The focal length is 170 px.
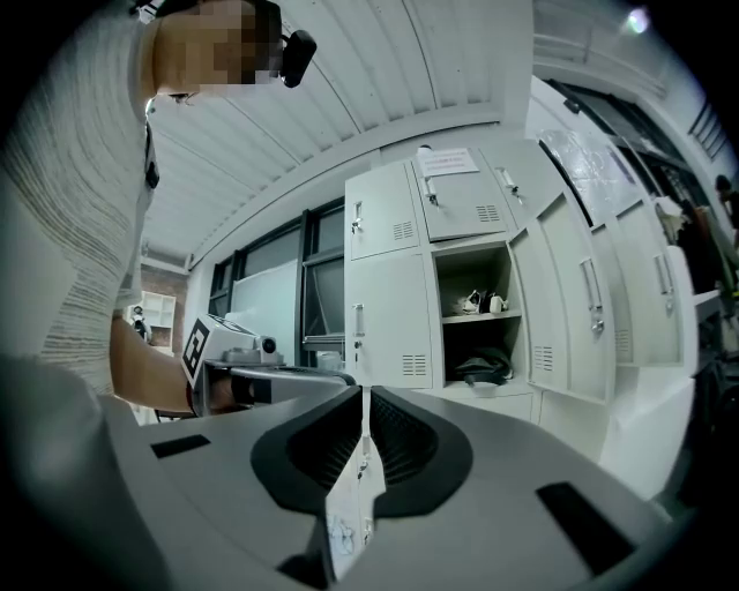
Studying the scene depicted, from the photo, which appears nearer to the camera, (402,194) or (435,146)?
(402,194)

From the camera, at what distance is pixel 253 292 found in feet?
6.86

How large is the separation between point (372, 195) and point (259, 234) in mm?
2274

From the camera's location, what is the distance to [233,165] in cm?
132.5

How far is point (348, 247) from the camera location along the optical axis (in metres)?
0.67

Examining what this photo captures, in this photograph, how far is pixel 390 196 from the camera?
0.64 m

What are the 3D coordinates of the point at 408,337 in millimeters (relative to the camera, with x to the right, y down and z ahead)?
(118, 126, 514)

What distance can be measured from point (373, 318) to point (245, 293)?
7.878 ft

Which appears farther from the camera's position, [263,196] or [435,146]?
[263,196]

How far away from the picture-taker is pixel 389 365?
0.52 meters

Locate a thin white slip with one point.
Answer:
(349, 514)

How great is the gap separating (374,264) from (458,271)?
1.406ft

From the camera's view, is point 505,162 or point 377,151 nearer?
point 505,162

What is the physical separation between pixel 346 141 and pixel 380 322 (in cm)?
180.1

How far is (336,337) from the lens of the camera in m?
1.48

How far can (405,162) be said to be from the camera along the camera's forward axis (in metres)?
0.65

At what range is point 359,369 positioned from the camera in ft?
1.78

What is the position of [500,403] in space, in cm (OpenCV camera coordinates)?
(37.5, 30.7, 38.1)
